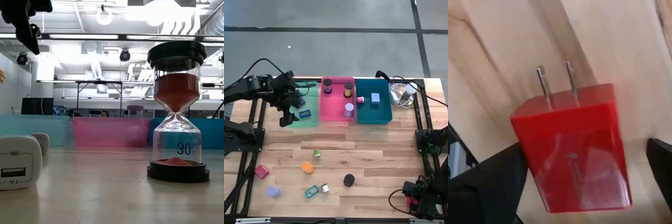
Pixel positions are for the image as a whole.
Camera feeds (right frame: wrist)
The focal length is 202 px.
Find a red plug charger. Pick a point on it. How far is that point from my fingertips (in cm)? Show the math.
Where the fingertips would meet: pixel (593, 146), depth: about 10.9 cm
Red plug charger: pixel (570, 134), depth: about 7.7 cm
Ahead = object depth - fingertip depth = 7.7 - 10.9 = -3.2 cm
Right of the fingertips: about -1.2 cm
Down from the fingertips: about -1.0 cm
Distance = sqrt(ahead^2 + right^2 + down^2) = sqrt((-3.2)^2 + (-1.2)^2 + (-1.0)^2) = 3.6 cm
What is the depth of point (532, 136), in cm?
8.0
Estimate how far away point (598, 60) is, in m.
0.085
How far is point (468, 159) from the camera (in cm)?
11.9
